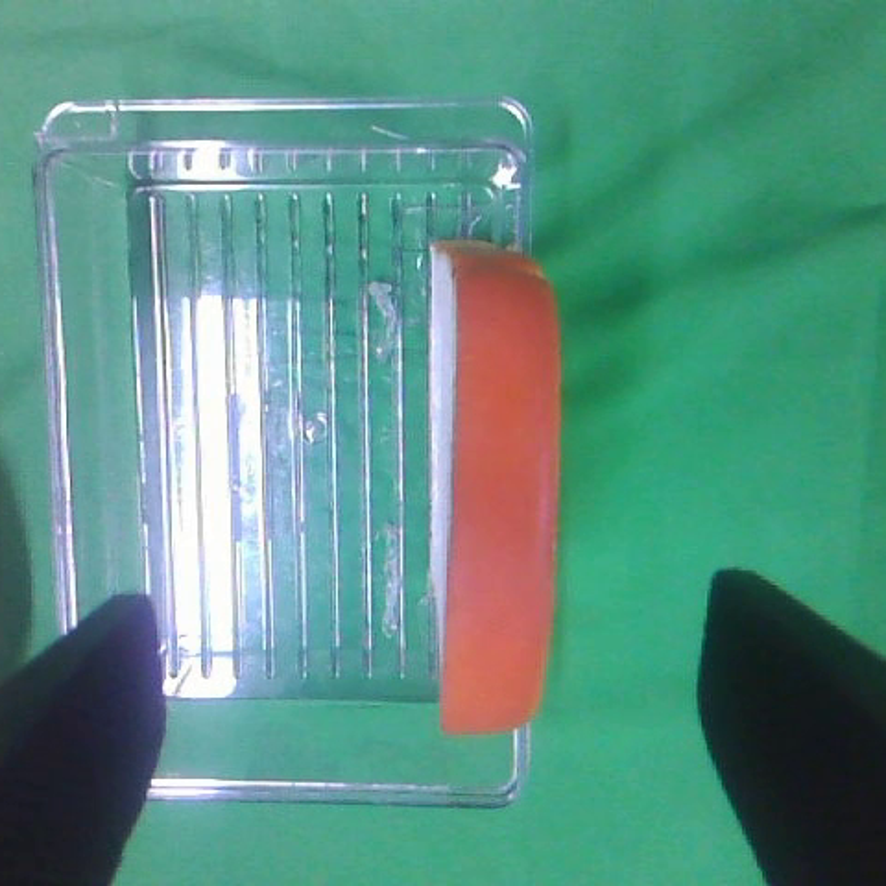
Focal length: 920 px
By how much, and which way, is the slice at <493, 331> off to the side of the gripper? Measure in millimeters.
14 millimeters right
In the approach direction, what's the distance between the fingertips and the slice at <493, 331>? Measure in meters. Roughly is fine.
0.05 meters
